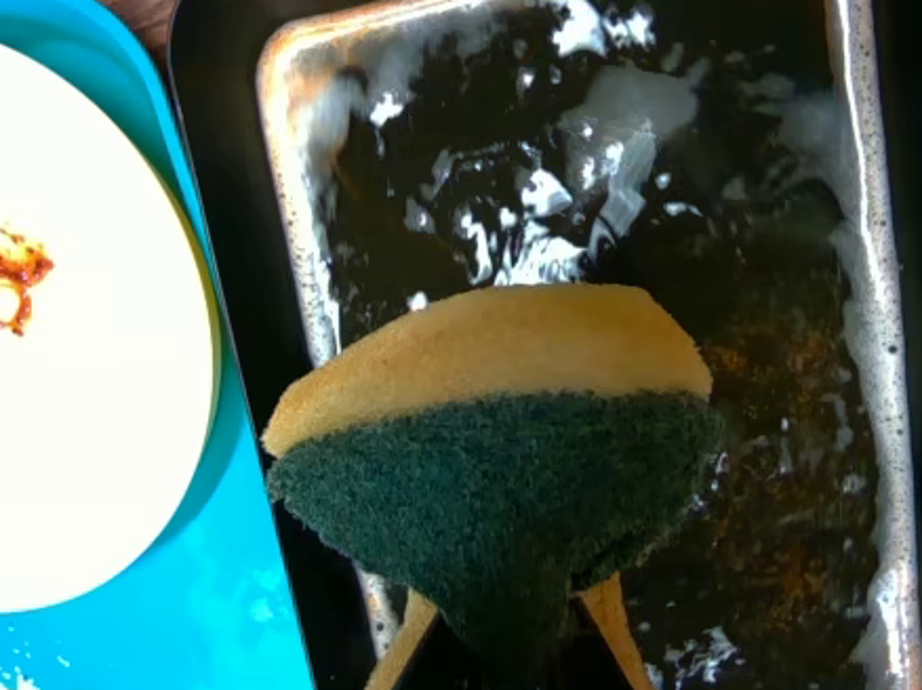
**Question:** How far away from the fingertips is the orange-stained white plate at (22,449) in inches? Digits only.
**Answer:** 8.9

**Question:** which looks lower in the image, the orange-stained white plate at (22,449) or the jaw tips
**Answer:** the jaw tips

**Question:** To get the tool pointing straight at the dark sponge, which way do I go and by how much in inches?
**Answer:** left 0.0 and up 1.1

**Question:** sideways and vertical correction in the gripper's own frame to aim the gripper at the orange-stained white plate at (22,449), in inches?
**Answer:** left 6.9 and down 2.1

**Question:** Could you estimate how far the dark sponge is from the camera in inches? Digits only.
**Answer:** 2.8

